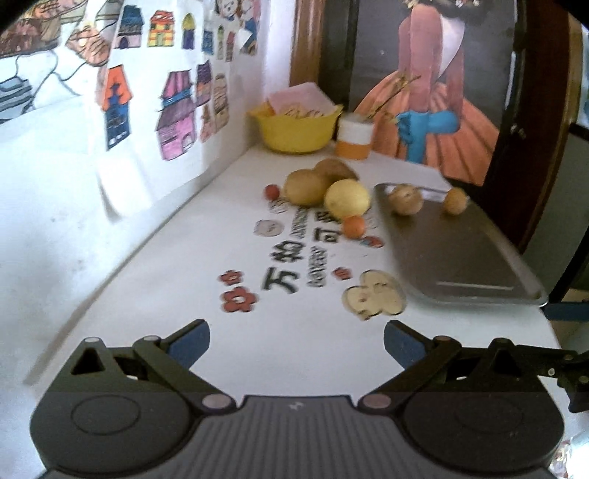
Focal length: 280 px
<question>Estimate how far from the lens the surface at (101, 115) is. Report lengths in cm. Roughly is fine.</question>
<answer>17</answer>
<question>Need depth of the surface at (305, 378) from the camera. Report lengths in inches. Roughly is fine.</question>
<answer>7</answer>
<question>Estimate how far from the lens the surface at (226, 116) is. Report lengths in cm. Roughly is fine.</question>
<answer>43</answer>
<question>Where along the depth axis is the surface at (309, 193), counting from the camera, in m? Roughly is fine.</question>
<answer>0.36</answer>
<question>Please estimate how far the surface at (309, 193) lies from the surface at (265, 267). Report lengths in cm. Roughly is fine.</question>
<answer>14</answer>
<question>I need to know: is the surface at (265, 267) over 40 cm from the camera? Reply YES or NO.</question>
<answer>NO</answer>
